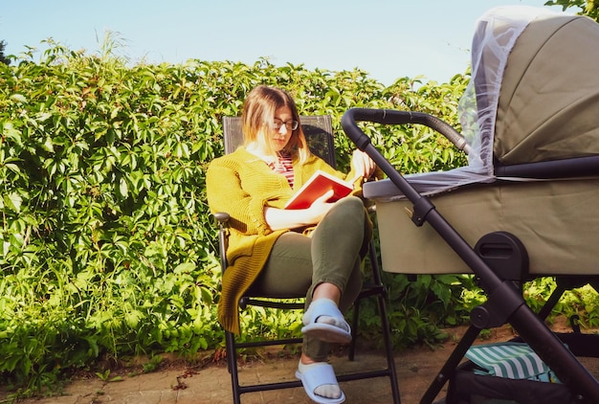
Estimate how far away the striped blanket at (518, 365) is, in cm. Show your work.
Edges: (465, 354), (560, 382)
Actual span ≈ 29.3 cm
Span in the image = √((560 - 465)² + (382 - 354)²) = 99 px
Focal length ≈ 600 px
Depth = focal length · actual span / span in the image = 600 · 29.3 / 99 = 177.6 cm
